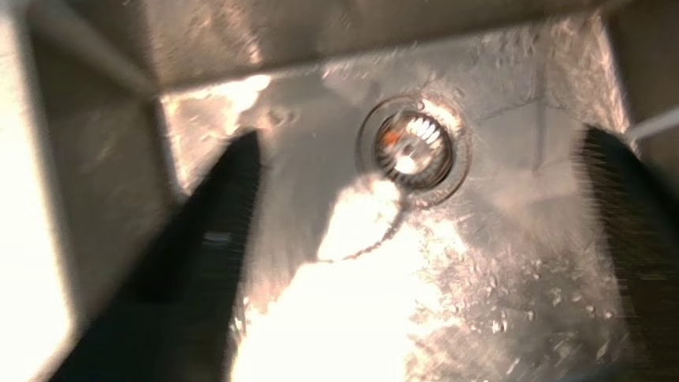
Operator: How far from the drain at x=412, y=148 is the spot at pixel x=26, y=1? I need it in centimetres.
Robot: 33.1
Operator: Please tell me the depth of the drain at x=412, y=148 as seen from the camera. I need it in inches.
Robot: 20.0
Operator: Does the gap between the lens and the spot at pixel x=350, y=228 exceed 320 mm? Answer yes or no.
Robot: Yes
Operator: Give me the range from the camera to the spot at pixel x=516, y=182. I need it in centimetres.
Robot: 52.0
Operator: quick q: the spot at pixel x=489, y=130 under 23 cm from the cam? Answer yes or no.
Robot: No
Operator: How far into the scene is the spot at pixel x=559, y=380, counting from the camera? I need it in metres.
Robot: 0.497
